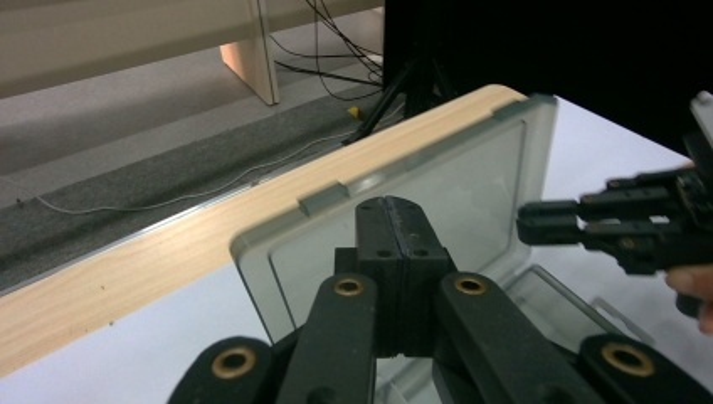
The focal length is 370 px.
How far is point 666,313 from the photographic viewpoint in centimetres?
29.5

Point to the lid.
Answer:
(470,194)

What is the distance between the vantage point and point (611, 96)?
90.5 cm

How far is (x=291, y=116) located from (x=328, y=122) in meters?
0.182

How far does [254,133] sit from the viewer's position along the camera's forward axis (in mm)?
1636

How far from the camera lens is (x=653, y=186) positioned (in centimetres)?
23.9

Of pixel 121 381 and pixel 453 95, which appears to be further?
pixel 453 95

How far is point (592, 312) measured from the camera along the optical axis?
0.827 ft

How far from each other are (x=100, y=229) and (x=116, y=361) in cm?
121.4

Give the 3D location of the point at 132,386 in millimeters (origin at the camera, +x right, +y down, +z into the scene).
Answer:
(-156, 130, 253)

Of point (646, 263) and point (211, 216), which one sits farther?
point (211, 216)

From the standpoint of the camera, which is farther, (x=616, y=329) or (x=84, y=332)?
(x=84, y=332)

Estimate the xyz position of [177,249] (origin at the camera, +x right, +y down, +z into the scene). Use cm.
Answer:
(-17.8, 4.9, 36.3)

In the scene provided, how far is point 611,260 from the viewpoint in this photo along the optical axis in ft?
1.087

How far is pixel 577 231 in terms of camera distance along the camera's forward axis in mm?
243

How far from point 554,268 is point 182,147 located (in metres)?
1.576

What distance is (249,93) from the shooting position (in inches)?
74.12

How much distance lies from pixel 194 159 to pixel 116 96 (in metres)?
0.745
